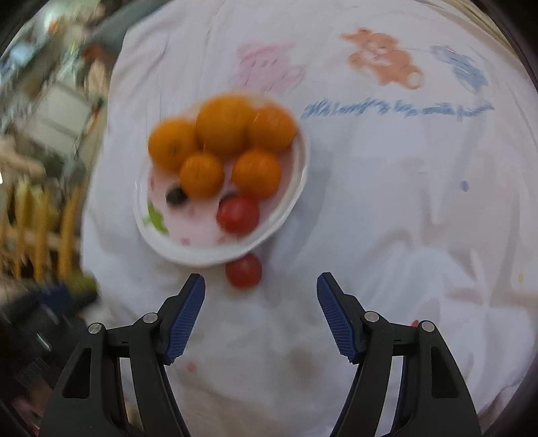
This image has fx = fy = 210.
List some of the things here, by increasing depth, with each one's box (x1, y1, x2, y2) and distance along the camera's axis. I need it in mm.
- orange citrus fruit: [247, 104, 297, 154]; 160 mm
- red cherry tomato: [216, 195, 260, 235]; 162 mm
- red cherry tomato: [225, 253, 262, 288]; 164 mm
- orange citrus fruit: [231, 149, 281, 199]; 166 mm
- white plate: [133, 120, 310, 267]; 167 mm
- orange citrus fruit: [196, 94, 254, 157]; 173 mm
- orange citrus fruit: [148, 118, 199, 172]; 181 mm
- orange citrus fruit: [179, 152, 225, 199]; 182 mm

